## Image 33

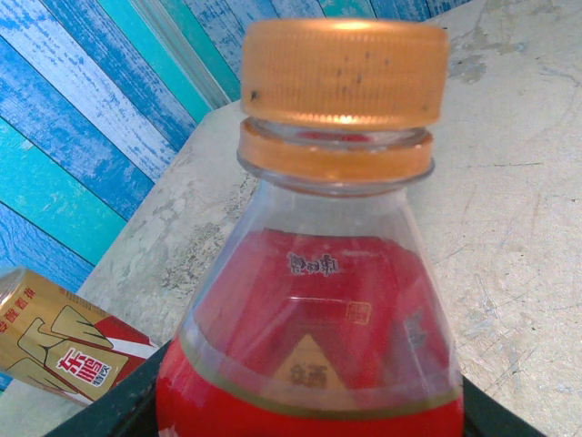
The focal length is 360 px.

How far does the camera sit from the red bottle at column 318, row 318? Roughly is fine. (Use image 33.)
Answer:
61 millimeters
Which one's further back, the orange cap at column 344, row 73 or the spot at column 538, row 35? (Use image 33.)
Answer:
the spot at column 538, row 35
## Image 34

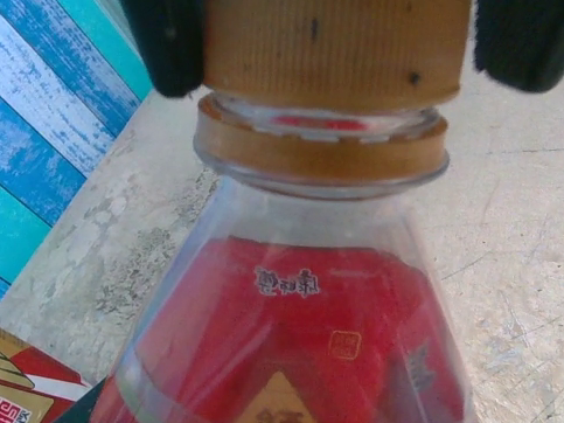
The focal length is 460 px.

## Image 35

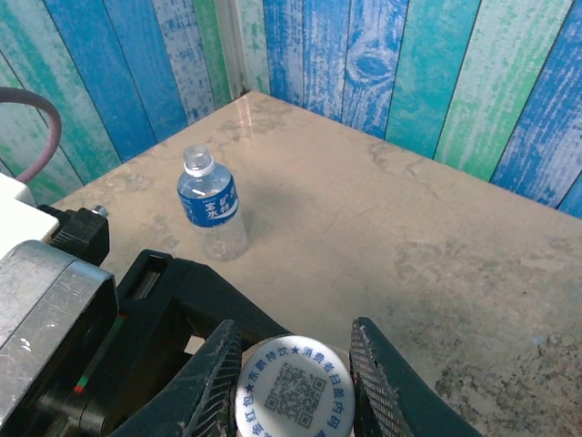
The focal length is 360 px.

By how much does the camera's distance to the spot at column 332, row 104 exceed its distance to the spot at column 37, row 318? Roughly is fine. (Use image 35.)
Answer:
606 millimeters
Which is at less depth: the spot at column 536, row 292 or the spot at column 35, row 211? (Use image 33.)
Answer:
the spot at column 536, row 292
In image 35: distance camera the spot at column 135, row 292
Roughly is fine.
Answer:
153 millimeters
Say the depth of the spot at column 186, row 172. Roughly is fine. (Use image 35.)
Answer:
385 millimeters
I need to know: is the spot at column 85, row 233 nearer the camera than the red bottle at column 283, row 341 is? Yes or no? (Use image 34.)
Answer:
no
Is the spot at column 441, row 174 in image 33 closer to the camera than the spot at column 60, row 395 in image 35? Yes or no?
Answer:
no
